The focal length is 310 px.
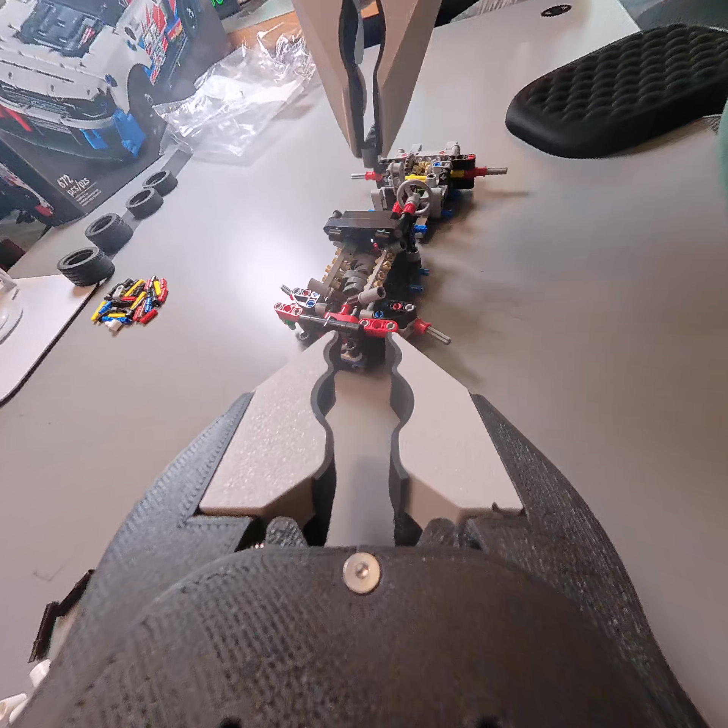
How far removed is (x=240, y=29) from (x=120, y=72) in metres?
0.240

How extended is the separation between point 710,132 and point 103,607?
0.403m

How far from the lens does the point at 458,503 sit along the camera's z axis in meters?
0.065

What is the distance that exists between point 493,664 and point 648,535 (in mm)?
129

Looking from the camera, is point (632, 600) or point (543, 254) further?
point (543, 254)

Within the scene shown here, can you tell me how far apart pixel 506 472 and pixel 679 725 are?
0.128 feet

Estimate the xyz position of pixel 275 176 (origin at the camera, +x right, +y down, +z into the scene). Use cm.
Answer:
(-10.5, -22.1, 36.0)

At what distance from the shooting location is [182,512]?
0.063m

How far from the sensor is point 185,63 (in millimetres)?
479

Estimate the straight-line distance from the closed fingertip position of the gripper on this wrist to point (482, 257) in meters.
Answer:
0.124

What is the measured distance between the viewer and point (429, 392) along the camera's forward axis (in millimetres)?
96

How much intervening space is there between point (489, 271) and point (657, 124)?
0.178 metres

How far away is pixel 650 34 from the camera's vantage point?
0.273 meters

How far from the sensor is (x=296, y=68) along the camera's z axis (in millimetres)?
444

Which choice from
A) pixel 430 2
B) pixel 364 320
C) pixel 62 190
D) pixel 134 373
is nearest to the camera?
pixel 430 2

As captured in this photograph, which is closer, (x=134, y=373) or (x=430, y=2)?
(x=430, y=2)

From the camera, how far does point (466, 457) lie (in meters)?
0.075

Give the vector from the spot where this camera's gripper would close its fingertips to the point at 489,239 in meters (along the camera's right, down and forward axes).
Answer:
(0.092, -0.077, 0.073)

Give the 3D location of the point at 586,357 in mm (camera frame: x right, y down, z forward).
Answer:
(120, -3, 164)

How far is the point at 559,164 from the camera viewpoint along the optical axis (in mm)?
248

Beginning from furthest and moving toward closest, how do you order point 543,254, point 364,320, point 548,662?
point 543,254 > point 364,320 > point 548,662

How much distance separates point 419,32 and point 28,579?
0.338 meters

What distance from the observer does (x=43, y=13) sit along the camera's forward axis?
355 millimetres

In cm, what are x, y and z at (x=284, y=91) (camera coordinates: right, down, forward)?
(-11.2, -38.3, 43.0)

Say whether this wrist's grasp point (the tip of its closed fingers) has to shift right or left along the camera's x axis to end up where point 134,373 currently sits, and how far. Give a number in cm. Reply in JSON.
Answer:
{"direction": "left", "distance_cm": 18.5}

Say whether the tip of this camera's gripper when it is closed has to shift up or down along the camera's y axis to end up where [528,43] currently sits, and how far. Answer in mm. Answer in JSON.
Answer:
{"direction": "up", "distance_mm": 376}

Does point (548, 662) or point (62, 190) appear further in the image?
point (62, 190)
